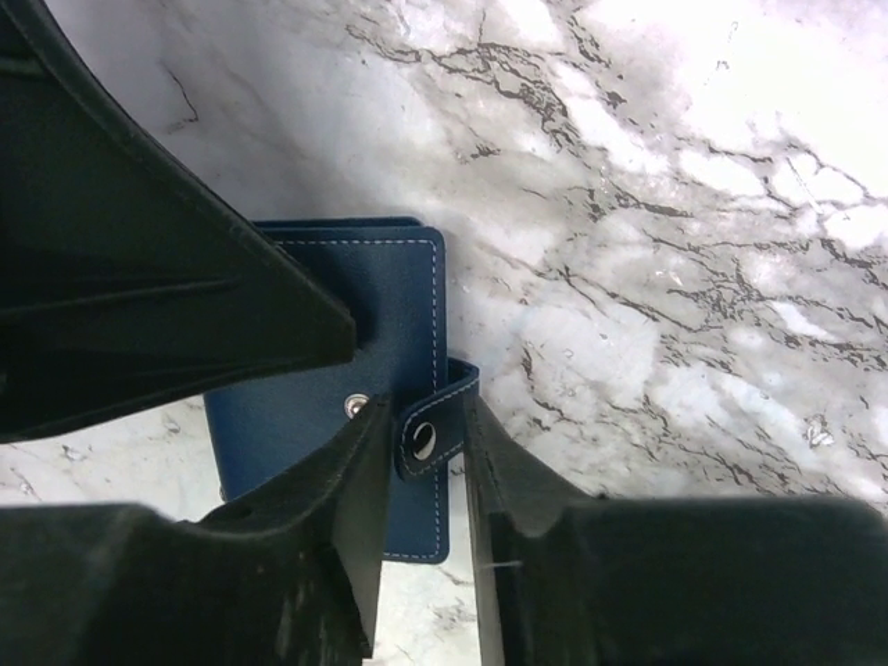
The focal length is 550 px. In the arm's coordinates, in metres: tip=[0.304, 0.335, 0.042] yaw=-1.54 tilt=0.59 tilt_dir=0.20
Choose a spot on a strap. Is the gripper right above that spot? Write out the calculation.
Strap: at (430, 429)
Where the gripper would land: (427, 408)
Gap right in the image ≈ 0.002 m
Gap up in the image ≈ -0.004 m
Image right, in the arm's axes = (cos(yaw), sin(yaw)) = (cos(-1.54), sin(-1.54)) = (0.031, -1.000)
Image up, in the arm's axes = (-sin(yaw), cos(yaw)) = (1.000, 0.031)
Move = gap right × image right + gap up × image up = 0.002 × (0.031, -1.000) + (-0.004) × (1.000, 0.031) = (-0.004, -0.002) m
Goal = tip + move = (0.304, 0.335) + (-0.004, -0.002) = (0.300, 0.333) m
Length of the move = √((-0.004)² + (-0.002)²) = 0.004 m
Lined up (within 0.02 m)? 0.004 < 0.02, so yes
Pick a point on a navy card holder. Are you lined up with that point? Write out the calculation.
Navy card holder: at (380, 264)
Where the gripper would land: (427, 408)
Gap right in the image ≈ -0.012 m
Gap up in the image ≈ 0.038 m
Image right, in the arm's axes = (cos(yaw), sin(yaw)) = (cos(-1.54), sin(-1.54)) = (0.031, -1.000)
Image up, in the arm's axes = (-sin(yaw), cos(yaw)) = (1.000, 0.031)
Move = gap right × image right + gap up × image up = -0.012 × (0.031, -1.000) + 0.038 × (1.000, 0.031) = (0.038, 0.013) m
Goal = tip + move = (0.304, 0.335) + (0.038, 0.013) = (0.342, 0.348) m
Length of the move = √(0.038² + 0.013²) = 0.040 m
Lined up (within 0.02 m)? 0.040 ≥ 0.02, so no
